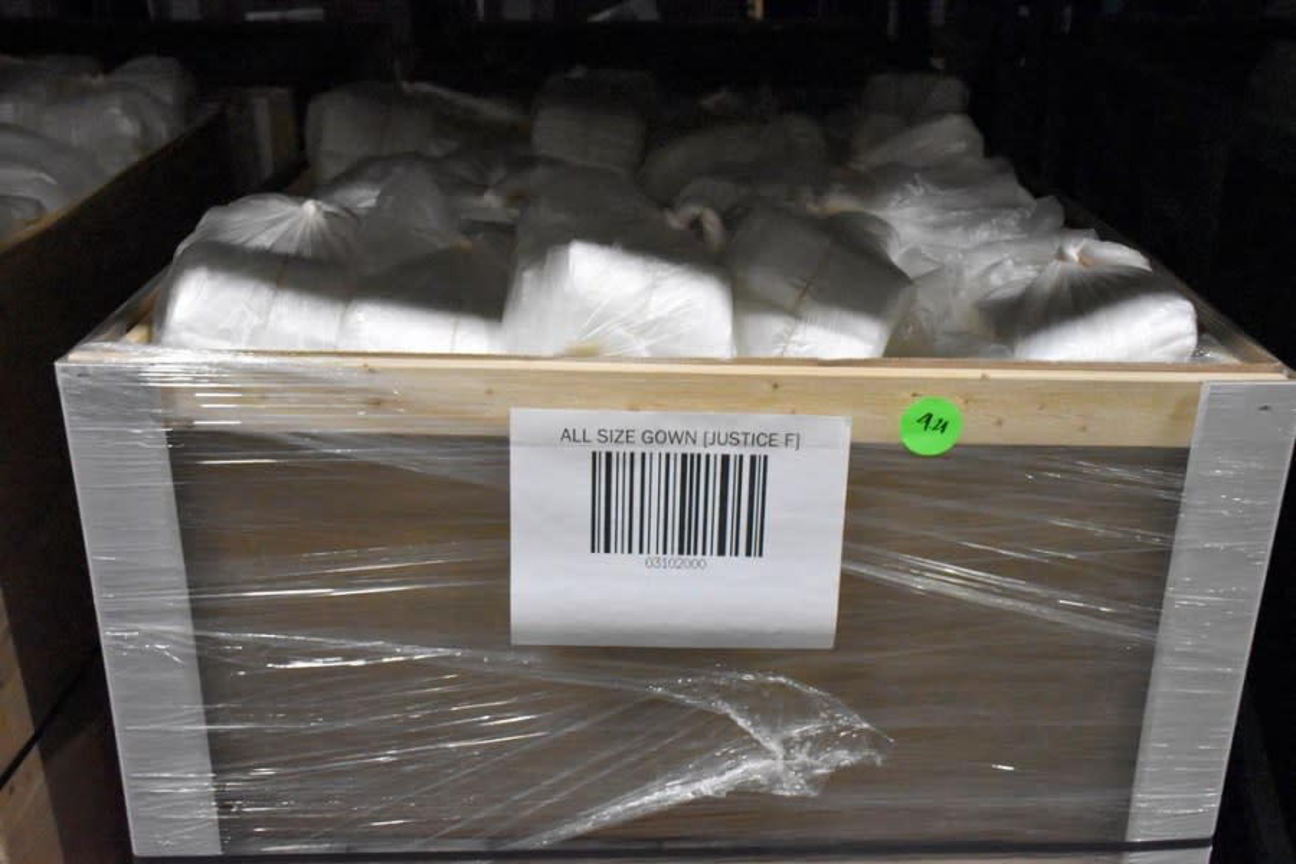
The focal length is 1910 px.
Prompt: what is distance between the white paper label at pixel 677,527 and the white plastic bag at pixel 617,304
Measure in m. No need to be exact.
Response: 0.20 m

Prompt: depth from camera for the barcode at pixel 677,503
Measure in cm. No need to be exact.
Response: 160 cm

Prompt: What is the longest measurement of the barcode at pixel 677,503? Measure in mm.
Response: 147 mm

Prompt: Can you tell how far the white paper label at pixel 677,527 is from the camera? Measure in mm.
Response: 1612 mm

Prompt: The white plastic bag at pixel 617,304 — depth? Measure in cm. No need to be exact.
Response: 160 cm

